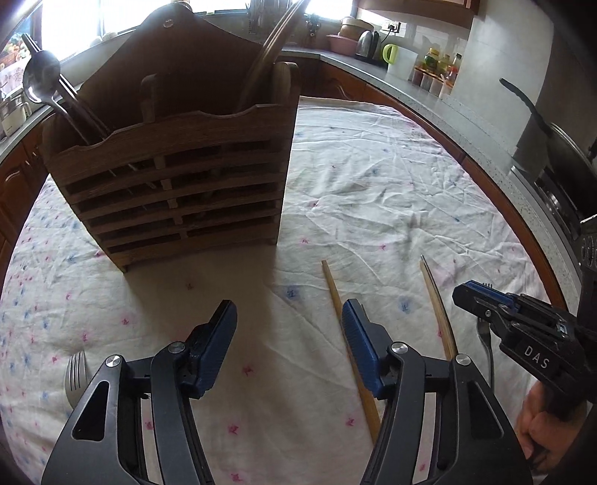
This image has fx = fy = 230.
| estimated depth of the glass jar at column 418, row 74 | 68.5 centimetres |
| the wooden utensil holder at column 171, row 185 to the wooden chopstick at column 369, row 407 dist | 18.7 centimetres |
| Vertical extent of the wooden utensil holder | 12.4 centimetres |
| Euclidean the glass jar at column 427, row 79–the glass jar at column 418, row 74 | 6.1 centimetres |
